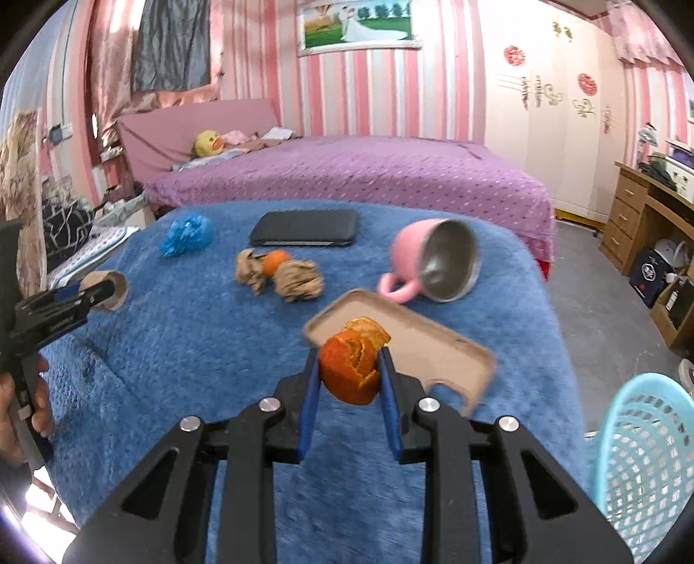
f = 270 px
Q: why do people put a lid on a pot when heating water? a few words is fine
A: it traps heat so it boils faster
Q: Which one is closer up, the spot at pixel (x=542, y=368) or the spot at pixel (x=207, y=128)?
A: spot at pixel (x=542, y=368)
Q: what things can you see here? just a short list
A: pink mug, tan tray, orange peel, crumpled paper, bed, blue basket
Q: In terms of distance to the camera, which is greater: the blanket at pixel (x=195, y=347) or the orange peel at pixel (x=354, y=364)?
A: blanket
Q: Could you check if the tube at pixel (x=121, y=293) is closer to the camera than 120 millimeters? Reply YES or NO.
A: NO
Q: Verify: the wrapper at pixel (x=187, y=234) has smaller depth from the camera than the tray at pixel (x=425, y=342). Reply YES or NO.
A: NO
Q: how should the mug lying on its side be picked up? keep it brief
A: grip the handle and turn it upright
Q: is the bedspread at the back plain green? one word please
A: no
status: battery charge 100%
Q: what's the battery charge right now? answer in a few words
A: 100%
